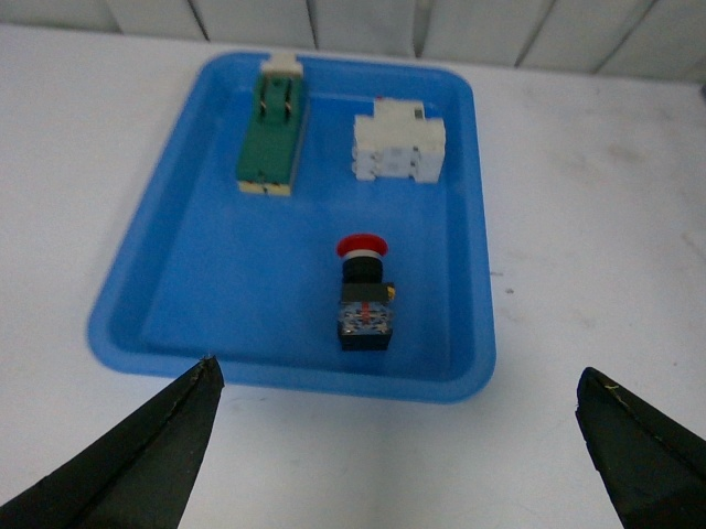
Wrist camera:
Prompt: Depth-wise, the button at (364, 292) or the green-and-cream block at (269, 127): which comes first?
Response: the button

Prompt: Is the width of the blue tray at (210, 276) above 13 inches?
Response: no

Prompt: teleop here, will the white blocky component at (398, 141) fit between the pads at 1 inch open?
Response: no

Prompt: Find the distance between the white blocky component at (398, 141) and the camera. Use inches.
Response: 14.8 inches

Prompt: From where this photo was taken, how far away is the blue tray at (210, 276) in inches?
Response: 13.4 inches

